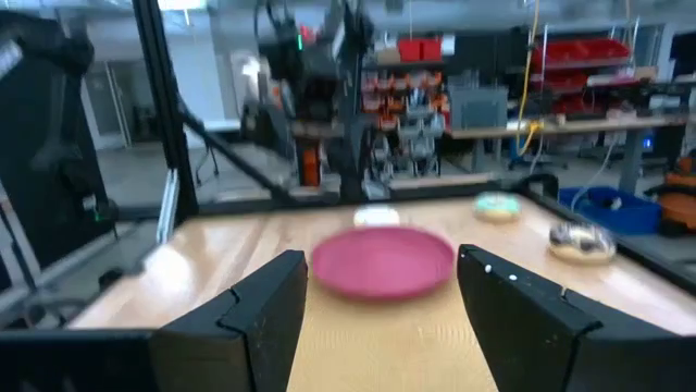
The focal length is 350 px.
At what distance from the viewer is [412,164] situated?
2210 millimetres

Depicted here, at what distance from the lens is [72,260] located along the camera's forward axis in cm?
273.8

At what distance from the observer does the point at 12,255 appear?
95.31 inches

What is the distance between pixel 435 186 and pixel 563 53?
357.8cm

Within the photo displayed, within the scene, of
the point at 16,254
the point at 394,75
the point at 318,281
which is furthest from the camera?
the point at 16,254

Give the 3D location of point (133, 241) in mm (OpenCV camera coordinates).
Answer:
(-1856, 374, 2998)

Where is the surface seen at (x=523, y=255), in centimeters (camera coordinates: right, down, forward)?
(24.5, 8.2, 49.5)

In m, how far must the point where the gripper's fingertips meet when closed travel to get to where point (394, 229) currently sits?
0.442

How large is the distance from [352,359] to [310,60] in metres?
0.349

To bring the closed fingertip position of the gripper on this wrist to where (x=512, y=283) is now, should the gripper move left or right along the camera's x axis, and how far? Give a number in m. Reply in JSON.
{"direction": "right", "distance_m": 0.025}

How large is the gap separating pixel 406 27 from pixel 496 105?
2448 mm

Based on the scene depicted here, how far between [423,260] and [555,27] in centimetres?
428.5

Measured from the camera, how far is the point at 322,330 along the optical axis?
368 mm

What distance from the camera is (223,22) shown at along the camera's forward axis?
14.316ft

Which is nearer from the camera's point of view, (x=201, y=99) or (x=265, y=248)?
(x=265, y=248)

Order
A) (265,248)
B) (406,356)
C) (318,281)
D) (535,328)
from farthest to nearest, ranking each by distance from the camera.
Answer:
1. (265,248)
2. (318,281)
3. (406,356)
4. (535,328)

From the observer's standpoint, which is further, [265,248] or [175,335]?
[265,248]

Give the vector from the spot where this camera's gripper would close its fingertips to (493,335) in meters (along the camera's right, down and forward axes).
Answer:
(0.024, 0.015, -0.024)

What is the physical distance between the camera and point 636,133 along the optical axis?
7.942 ft

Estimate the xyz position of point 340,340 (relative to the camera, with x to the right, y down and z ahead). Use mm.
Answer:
(-9, 143, 354)

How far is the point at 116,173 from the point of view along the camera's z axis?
3882 mm

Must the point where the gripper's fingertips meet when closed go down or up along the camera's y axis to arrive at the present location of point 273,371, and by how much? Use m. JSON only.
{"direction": "down", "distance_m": 0.018}

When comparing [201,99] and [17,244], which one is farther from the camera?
[201,99]

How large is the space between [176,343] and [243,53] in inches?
196.34

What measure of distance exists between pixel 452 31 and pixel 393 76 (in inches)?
92.86

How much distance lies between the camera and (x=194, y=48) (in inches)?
174.25

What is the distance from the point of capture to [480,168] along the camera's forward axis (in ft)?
7.820
